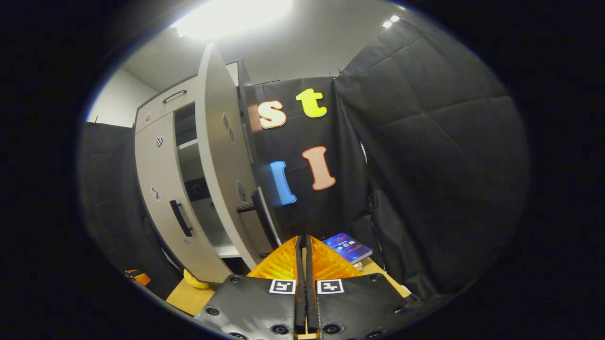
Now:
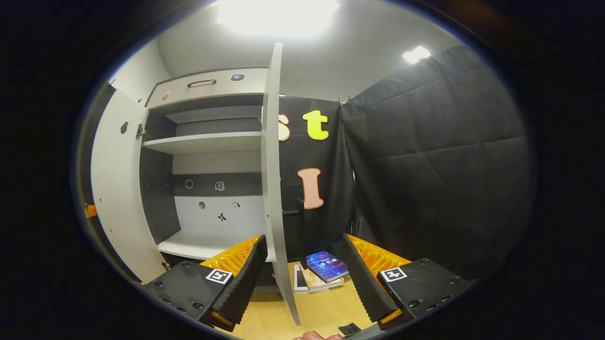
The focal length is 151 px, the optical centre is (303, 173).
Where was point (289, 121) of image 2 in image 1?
[283, 105]
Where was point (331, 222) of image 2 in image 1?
[347, 199]
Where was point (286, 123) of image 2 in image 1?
[280, 108]
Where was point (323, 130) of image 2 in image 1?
[320, 106]
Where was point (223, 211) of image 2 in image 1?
hidden
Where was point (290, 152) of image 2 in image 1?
[292, 135]
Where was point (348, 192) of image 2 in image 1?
[359, 166]
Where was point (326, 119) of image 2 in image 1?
[321, 95]
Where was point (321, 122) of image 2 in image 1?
[316, 99]
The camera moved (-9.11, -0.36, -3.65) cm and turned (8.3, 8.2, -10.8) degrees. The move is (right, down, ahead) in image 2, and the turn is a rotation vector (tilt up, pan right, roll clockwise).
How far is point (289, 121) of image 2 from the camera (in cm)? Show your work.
In image 1: (283, 105)
Lens distortion: too large to triangulate
Estimated depth ≈ 104.4 cm
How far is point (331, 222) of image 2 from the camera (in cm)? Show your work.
In image 1: (347, 199)
Lens distortion: too large to triangulate
Estimated depth ≈ 108.0 cm
